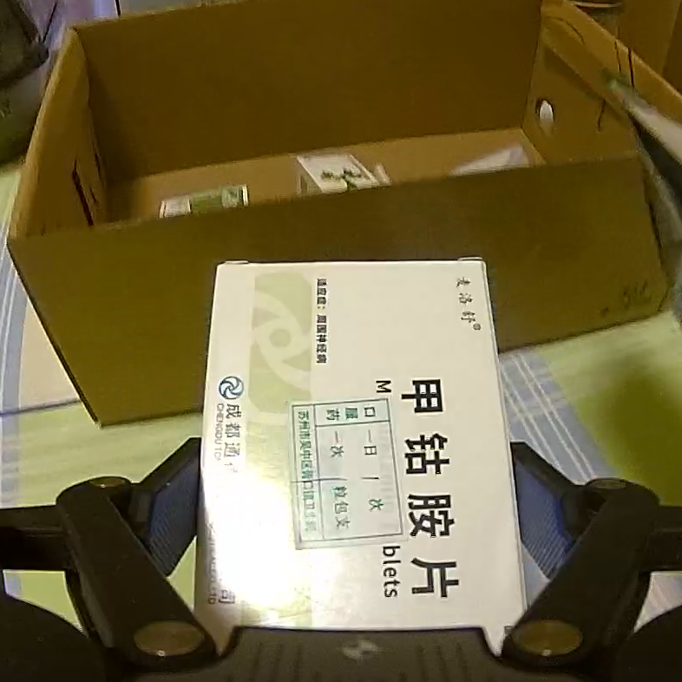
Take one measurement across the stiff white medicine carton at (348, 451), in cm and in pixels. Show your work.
Physical size ≈ 6.9 cm
Opposite edges: (203, 449), (508, 454)
Apparent size = √((508 − 203)² + (454 − 449)²) = 305 px
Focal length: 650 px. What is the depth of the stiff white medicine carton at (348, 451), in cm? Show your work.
Distance from the camera = focal length × physical size / apparent size = 650 × 6.9 / 305 = 14.7 cm
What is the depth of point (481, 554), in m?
0.130
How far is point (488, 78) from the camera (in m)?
0.470
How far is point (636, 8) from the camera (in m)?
0.822
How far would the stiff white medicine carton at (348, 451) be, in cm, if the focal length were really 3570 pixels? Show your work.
Distance from the camera = focal length × physical size / apparent size = 3570 × 6.9 / 305 = 80.8 cm
